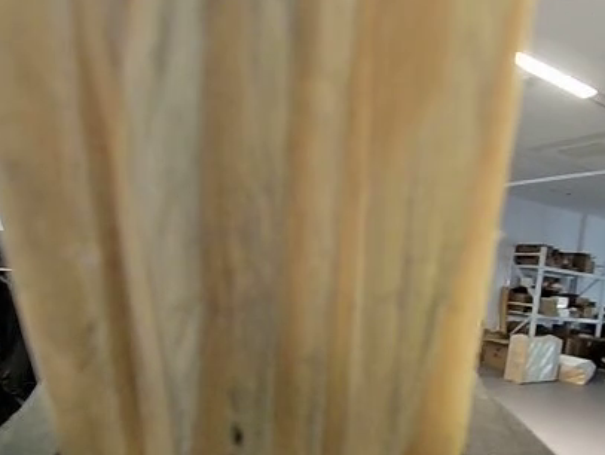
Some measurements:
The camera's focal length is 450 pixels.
distance camera point x=396, y=23
Roughly is fine.
5 cm
Give the depth of point x=402, y=8 relative to the camera. Roughly is fine.
5 cm
At what distance from the camera does point x=518, y=452 appear? Roughly is fine.
6 cm
